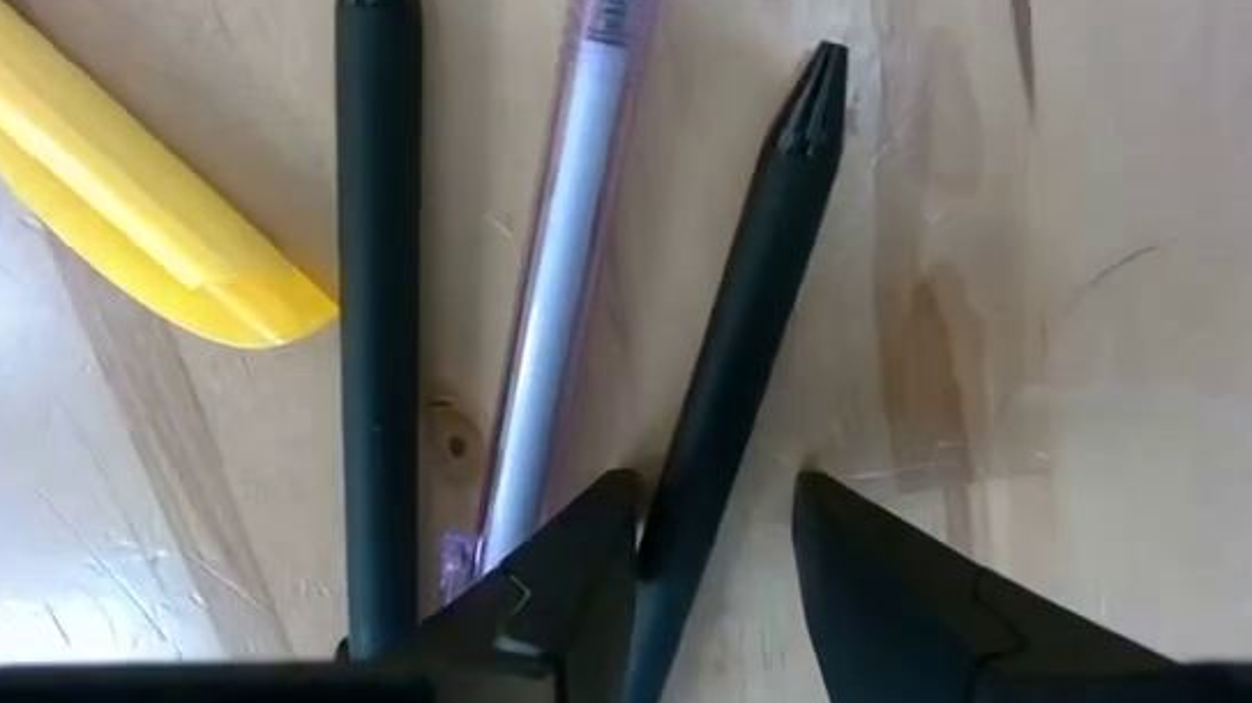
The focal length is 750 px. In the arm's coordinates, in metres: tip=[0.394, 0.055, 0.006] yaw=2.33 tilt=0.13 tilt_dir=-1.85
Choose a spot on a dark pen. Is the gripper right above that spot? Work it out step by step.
Dark pen: pixel (741, 330)
Spot straight below the gripper: (718, 504)
Error right in the picture ≈ 0.002 m
Error up in the picture ≈ 0.027 m
Picture right, in the arm's axes = (cos(yaw), sin(yaw)) = (cos(2.33), sin(2.33)) = (-0.688, 0.725)
Picture up, in the arm's axes = (-sin(yaw), cos(yaw)) = (-0.725, -0.688)
Move = error right × picture right + error up × picture up = 0.002 × (-0.688, 0.725) + 0.027 × (-0.725, -0.688) = (-0.021, -0.017) m
New position = tip + move = (0.394, 0.055) + (-0.021, -0.017) = (0.373, 0.038) m
Length of the move = √((-0.021)² + (-0.017)²) = 0.027 m
Lined up (within 0.02 m)? 0.027 ≥ 0.02, so no
